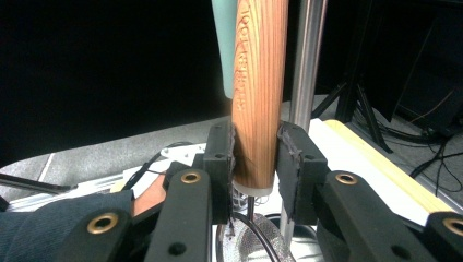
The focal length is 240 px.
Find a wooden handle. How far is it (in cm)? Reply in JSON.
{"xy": [262, 13], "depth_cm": 8.7}
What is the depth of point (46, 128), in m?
1.195
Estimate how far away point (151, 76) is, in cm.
119.5
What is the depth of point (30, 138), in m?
1.197
